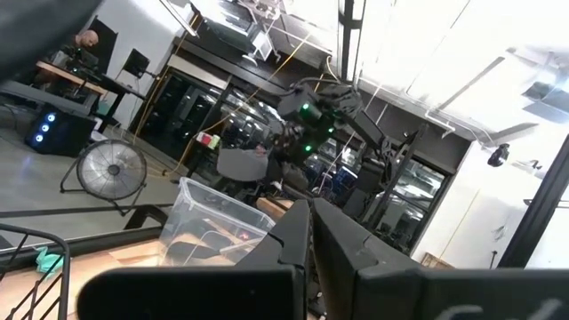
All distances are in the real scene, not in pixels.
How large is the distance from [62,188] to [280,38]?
12.175 ft

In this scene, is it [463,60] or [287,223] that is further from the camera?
[463,60]

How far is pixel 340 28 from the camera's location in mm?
2494

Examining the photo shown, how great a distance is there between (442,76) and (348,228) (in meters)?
4.240

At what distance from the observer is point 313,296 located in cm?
71.7

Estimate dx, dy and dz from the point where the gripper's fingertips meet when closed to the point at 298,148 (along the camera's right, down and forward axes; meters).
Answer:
(0.014, -0.049, 0.480)

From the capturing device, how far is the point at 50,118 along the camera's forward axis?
2.818 meters

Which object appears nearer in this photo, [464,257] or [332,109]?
[332,109]

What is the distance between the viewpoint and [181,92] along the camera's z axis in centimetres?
498.3

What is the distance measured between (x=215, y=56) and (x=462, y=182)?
4597mm

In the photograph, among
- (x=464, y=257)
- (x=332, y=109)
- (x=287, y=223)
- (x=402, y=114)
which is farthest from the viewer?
(x=402, y=114)

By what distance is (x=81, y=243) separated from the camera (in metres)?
0.463

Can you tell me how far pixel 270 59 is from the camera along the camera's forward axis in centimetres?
505.6

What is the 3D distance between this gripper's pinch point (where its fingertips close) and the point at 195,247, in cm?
51.1

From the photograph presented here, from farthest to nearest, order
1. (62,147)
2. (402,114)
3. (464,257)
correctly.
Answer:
(402,114), (464,257), (62,147)

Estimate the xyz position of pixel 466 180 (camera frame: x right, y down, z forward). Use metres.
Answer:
(2.800, 0.267, 4.448)

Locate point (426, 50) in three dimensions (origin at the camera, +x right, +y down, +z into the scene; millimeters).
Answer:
(1635, -1316, 3341)

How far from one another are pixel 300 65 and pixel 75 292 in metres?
5.045

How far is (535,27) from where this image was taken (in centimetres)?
240.9

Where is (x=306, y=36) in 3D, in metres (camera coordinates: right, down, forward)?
(0.298, -1.896, 4.292)

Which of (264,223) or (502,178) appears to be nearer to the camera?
(264,223)

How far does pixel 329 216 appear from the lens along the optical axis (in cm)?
8.8

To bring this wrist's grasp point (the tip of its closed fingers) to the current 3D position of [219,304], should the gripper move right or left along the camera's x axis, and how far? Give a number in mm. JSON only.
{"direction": "left", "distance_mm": 18}

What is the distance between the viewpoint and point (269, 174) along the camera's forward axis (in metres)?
0.628

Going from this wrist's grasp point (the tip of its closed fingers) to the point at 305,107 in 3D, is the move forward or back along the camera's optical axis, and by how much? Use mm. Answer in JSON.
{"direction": "forward", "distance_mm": 422}

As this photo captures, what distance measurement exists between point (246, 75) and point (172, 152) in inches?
72.07

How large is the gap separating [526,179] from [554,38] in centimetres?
256.2
